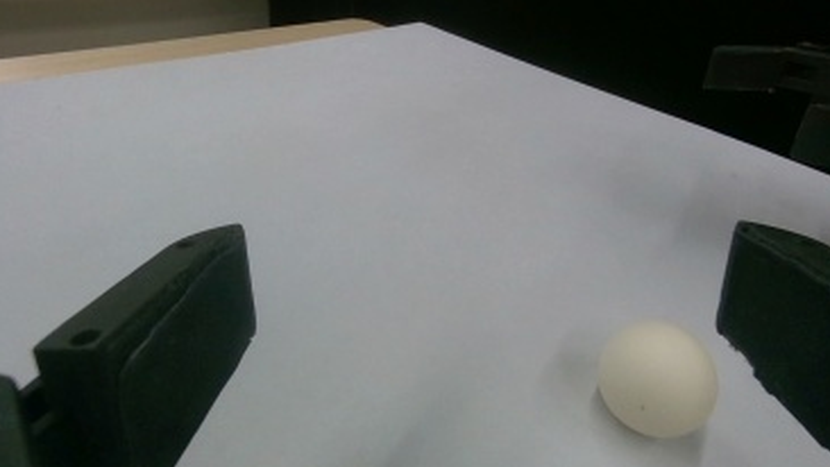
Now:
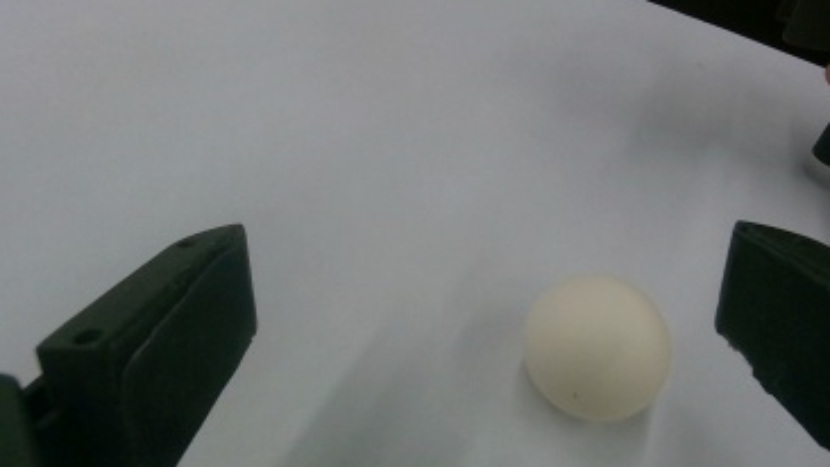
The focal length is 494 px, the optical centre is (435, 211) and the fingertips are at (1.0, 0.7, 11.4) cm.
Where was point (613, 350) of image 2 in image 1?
[670, 374]
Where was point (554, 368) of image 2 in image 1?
[624, 387]
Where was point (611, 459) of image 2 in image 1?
out of view
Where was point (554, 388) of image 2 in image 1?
[624, 404]
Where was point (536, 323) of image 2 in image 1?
[607, 354]
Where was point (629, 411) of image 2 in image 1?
[685, 429]
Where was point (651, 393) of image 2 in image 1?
[702, 416]
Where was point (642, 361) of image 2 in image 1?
[693, 385]
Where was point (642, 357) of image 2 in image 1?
[693, 382]
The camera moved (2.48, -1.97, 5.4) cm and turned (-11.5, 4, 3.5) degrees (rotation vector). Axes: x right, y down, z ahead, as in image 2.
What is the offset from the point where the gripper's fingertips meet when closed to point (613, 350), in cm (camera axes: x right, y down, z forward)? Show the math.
Match in image 1: (670, 374)
Lens distortion: small
Corrected for the turn = (670, 374) rotated by (11.5, -4, -3.5) degrees = (626, 254)
Shift in y = 254 - 350 = -96 px
Pixels from centre = 254 - 211 = 43 px
Depth = (focal length * move down - pixels from centre * move ahead) / shift = (494 * (-1.97) - 43 * 5.4) / (-96) = (-973.18 - 232.2) / (-96) = -1205.38 / (-96) = 12.6 cm
Right of the camera = (x - centre x) * depth / focal length = (613 - 435) * 12.6 / 494 = 4.5 cm
Down from the camera = (y - centre y) * depth / focal length = (350 - 211) * 12.6 / 494 = 3.5 cm
Offset = (right, down, depth) - fingertips = (4.5, 3.5, 12.6) - (1.0, 0.7, 11.4) = (3.5, 2.8, 1.2) cm
Would closing now pinch that exact spot? no
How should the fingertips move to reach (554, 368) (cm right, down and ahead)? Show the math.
Match in image 1: (624, 387)
Lens distortion: small
Corrected for the turn = (624, 387) rotated by (11.5, -4, -3.5) degrees = (584, 269)
Shift in y = 269 - 368 = -99 px
Pixels from centre = 269 - 211 = 58 px
Depth = (focal length * move down - pixels from centre * move ahead) / shift = (494 * (-1.97) - 58 * 5.4) / (-99) = (-973.18 - 313.2) / (-99) = -1286.38 / (-99) = 13.0 cm
Right of the camera = (x - centre x) * depth / focal length = (554 - 435) * 13.0 / 494 = 3.1 cm
Down from the camera = (y - centre y) * depth / focal length = (368 - 211) * 13.0 / 494 = 4.1 cm
Offset = (right, down, depth) - fingertips = (3.1, 4.1, 13.0) - (1.0, 0.7, 11.4) = (2.1, 3.4, 1.6) cm
Would closing now pinch that exact spot? no
